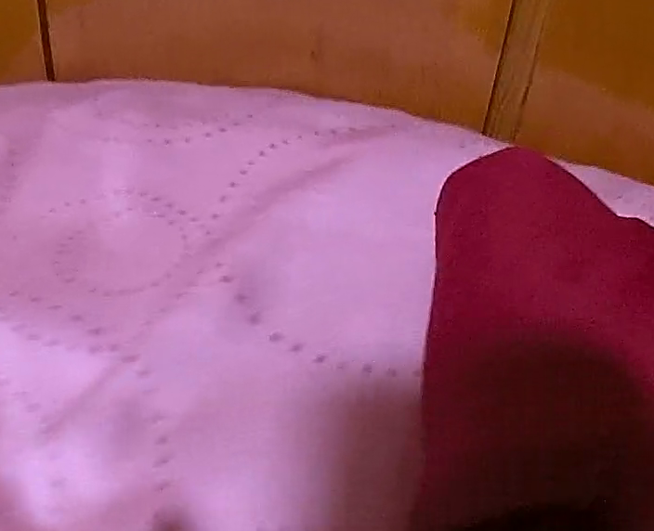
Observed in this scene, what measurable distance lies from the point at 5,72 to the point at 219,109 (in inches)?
12.63

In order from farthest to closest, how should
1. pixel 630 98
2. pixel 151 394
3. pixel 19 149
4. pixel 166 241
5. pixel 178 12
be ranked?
pixel 178 12, pixel 630 98, pixel 19 149, pixel 166 241, pixel 151 394

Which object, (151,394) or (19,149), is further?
(19,149)

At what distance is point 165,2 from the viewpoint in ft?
1.41

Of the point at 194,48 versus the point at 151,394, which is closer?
the point at 151,394

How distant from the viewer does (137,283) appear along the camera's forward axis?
20.4 cm

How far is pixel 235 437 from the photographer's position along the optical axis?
158 mm

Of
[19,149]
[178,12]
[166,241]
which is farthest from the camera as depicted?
[178,12]

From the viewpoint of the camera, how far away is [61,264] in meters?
0.21

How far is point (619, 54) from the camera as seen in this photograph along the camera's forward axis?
1.144 feet

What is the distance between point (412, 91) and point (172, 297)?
290 millimetres

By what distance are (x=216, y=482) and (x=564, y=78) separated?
365 mm

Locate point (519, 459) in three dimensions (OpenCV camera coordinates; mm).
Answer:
(40, 39, 109)

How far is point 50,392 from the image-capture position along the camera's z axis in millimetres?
162

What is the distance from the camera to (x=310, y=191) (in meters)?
0.26

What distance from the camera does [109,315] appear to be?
19.0 cm

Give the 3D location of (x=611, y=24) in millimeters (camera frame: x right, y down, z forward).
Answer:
(193, -178, 338)

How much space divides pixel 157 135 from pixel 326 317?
156mm

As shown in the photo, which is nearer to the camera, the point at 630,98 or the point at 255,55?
the point at 630,98

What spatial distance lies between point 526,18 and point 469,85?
0.07 metres

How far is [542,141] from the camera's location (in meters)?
0.41

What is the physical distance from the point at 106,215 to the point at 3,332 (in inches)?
2.94

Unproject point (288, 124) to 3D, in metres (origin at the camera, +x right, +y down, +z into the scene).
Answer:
(-0.020, -0.077, 0.304)
